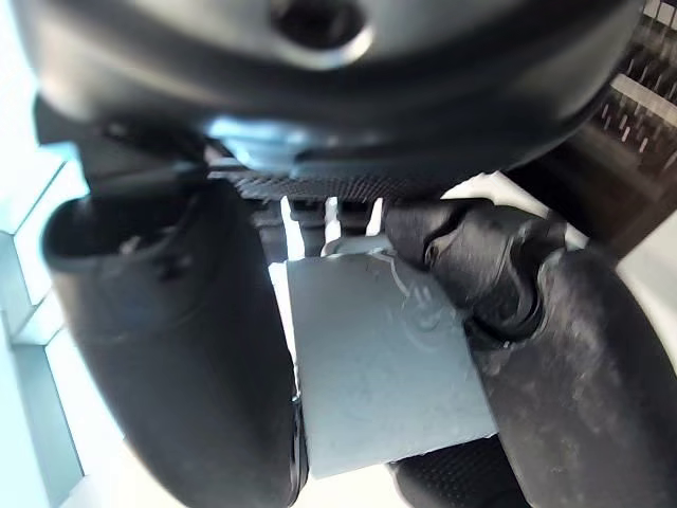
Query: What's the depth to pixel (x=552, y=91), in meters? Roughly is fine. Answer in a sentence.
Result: The distance between the lens and pixel (x=552, y=91) is 0.05m.
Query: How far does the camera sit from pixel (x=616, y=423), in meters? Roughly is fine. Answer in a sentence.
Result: From the viewpoint of this photo, pixel (x=616, y=423) is 0.06m away.
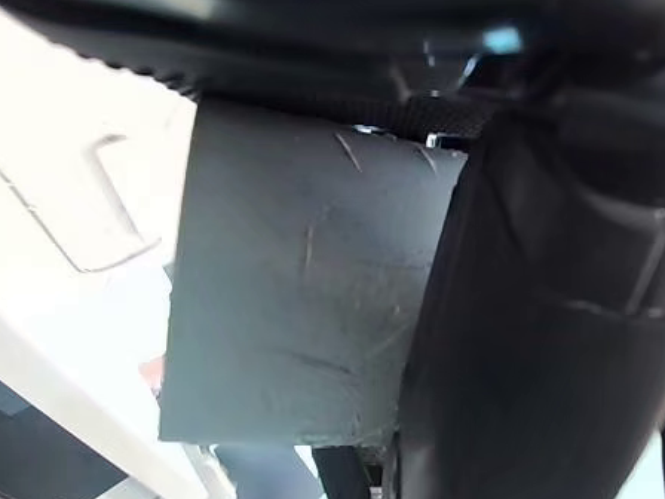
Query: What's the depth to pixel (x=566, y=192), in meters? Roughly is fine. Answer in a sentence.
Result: The distance between the lens and pixel (x=566, y=192) is 0.05m.
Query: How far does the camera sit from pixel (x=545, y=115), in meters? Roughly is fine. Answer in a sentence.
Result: From the viewpoint of this photo, pixel (x=545, y=115) is 0.05m away.
